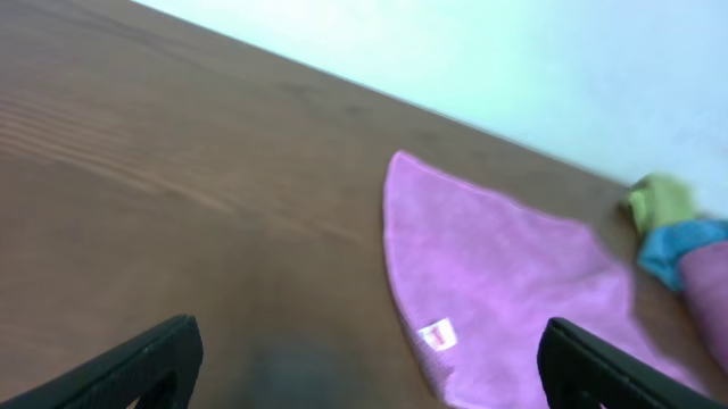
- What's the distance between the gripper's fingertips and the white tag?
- ~216 mm
